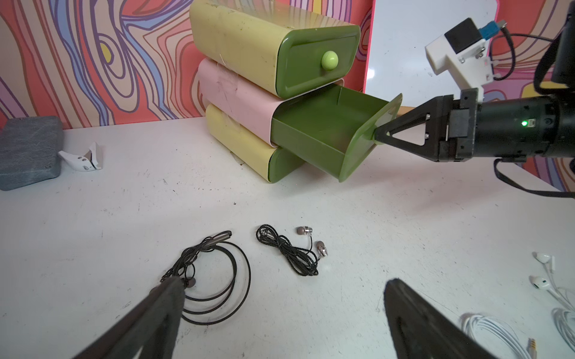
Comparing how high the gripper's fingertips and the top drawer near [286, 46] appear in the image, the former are lower.
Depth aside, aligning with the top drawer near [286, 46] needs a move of 0 cm to the left and 11 cm up.
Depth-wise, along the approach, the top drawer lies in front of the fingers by 20 cm.
